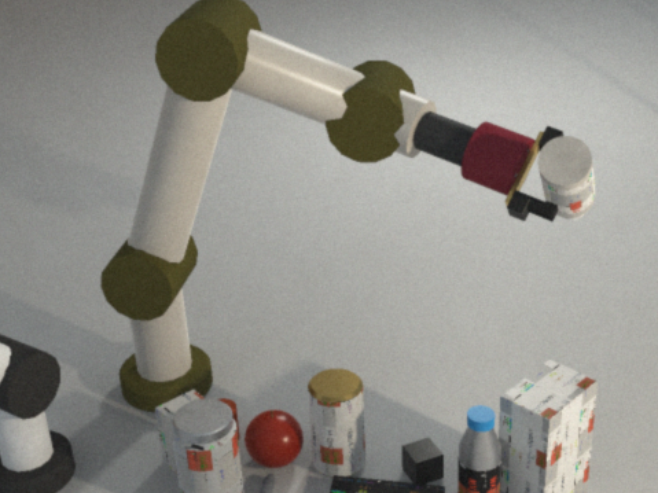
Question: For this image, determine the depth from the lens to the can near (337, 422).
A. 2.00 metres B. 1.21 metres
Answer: B

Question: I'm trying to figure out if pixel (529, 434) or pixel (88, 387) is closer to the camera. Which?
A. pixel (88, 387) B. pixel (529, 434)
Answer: B

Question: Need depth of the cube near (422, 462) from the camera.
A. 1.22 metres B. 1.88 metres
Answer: A

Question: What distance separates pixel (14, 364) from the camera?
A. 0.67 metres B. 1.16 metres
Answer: B

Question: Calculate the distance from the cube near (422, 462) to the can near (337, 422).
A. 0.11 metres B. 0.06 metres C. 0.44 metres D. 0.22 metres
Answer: A

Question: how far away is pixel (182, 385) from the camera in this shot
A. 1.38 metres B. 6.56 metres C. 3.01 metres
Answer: A

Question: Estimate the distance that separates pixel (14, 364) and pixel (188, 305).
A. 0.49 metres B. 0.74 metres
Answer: A

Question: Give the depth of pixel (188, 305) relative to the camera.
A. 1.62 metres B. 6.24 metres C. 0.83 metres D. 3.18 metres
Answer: A

